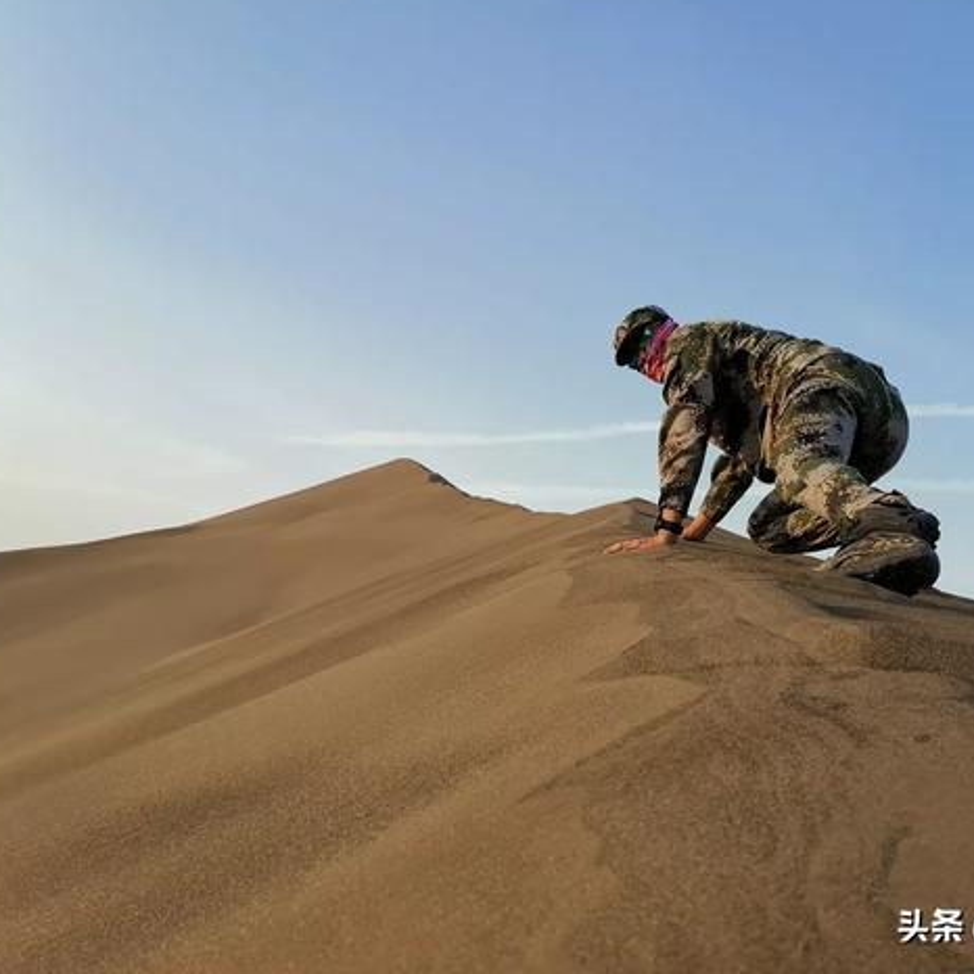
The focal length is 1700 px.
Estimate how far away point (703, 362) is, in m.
4.228
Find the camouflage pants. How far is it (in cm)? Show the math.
Pixel: (830, 456)
Endpoints: (786, 550), (870, 366)
Size in pixels = sqrt((870 - 786)^2 + (550 - 366)^2) = 202 px
Actual size: about 49.1 cm
Depth = focal length * actual size / size in pixels = 1700 * 49.1 / 202 = 413.2 cm
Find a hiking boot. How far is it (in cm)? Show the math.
Pixel: (889, 561)
Endpoints: (822, 565), (939, 567)
Size in pixels = sqrt((939 - 822)^2 + (567 - 565)^2) = 117 px
Actual size: about 24.9 cm
Depth = focal length * actual size / size in pixels = 1700 * 24.9 / 117 = 361.8 cm
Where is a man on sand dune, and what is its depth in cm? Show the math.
Pixel: (780, 444)
Endpoints: (617, 327), (939, 565)
Size in pixels = sqrt((939 - 617)^2 + (565 - 327)^2) = 400 px
Actual size: about 99.3 cm
Depth = focal length * actual size / size in pixels = 1700 * 99.3 / 400 = 422.0 cm
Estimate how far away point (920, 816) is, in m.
2.443
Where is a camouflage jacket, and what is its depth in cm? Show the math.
Pixel: (726, 404)
Endpoints: (669, 506), (768, 331)
Size in pixels = sqrt((768 - 669)^2 + (506 - 331)^2) = 201 px
Actual size: about 51.3 cm
Depth = focal length * actual size / size in pixels = 1700 * 51.3 / 201 = 433.9 cm
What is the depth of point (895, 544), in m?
3.628
